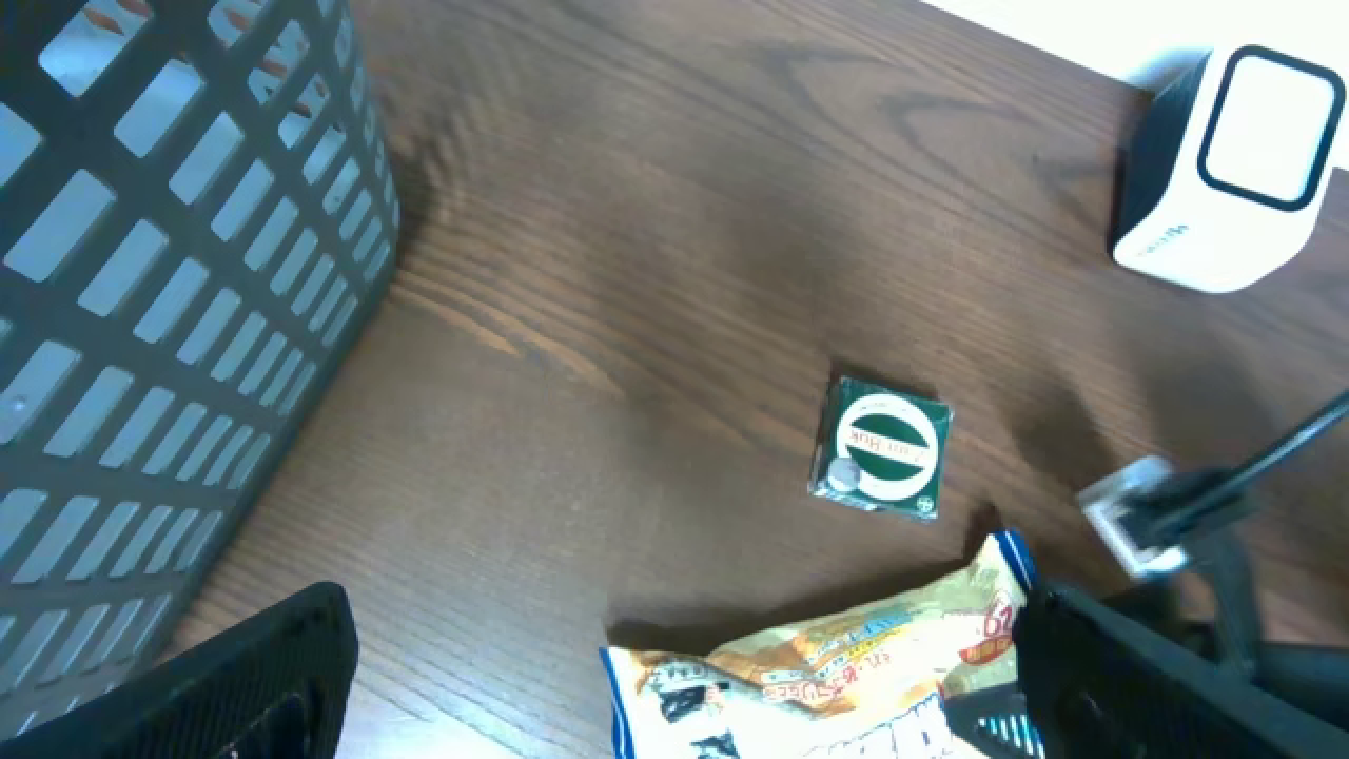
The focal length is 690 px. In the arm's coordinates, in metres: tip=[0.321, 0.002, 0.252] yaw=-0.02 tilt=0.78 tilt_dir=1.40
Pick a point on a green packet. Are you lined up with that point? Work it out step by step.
Green packet: pixel (882, 424)
Where the gripper would land if lowered straight down: (601, 608)
Gap right in the picture ≈ 0.141 m
Gap up in the picture ≈ 0.093 m
Picture right, in the arm's axes = (cos(yaw), sin(yaw)) = (cos(-0.02), sin(-0.02)) = (1.000, -0.020)
Picture up, in the arm's axes = (-sin(yaw), cos(yaw)) = (0.020, 1.000)
Move = gap right × picture right + gap up × picture up = 0.141 × (1.000, -0.020) + 0.093 × (0.020, 1.000) = (0.143, 0.090) m
Target = tip + move = (0.321, 0.002) + (0.143, 0.090) = (0.464, 0.092) m
Length of the move = √(0.143² + 0.090²) = 0.169 m
Lined up (within 0.02 m)? 0.169 ≥ 0.02, so no
